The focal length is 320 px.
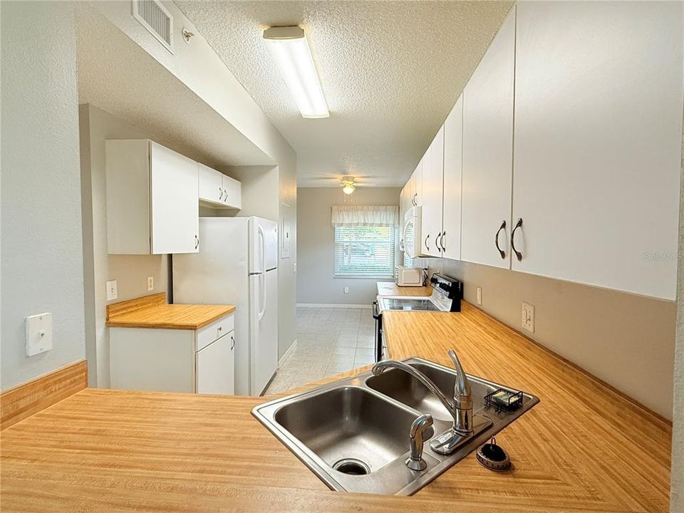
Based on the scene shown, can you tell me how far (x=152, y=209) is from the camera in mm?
2104

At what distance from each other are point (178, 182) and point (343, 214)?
4.45 meters

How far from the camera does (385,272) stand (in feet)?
22.2

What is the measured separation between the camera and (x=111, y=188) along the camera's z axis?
2084mm

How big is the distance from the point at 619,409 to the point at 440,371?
57cm

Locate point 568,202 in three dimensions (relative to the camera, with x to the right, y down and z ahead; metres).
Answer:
(0.51, -0.12, 0.71)

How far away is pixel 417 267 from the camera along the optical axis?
462 cm

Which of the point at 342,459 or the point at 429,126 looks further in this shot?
the point at 429,126

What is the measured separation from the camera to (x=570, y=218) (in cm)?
70

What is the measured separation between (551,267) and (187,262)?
2753 mm

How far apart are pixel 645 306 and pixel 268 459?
3.57 ft

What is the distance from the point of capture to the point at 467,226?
139cm

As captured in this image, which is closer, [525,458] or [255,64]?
[525,458]

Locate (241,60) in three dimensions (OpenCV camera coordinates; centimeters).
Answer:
(-62, -122, 196)

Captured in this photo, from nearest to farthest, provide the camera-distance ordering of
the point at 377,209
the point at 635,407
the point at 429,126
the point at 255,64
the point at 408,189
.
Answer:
the point at 635,407 < the point at 255,64 < the point at 429,126 < the point at 408,189 < the point at 377,209

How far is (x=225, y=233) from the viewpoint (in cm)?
276

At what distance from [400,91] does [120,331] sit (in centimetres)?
262

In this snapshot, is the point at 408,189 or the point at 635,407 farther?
the point at 408,189

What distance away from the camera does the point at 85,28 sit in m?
1.20

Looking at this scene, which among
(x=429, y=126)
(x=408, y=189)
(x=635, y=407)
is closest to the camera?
(x=635, y=407)

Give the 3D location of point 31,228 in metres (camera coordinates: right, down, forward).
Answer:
(-0.80, -0.07, 0.81)

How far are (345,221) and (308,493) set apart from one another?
6159 mm

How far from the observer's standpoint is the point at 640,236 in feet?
1.72
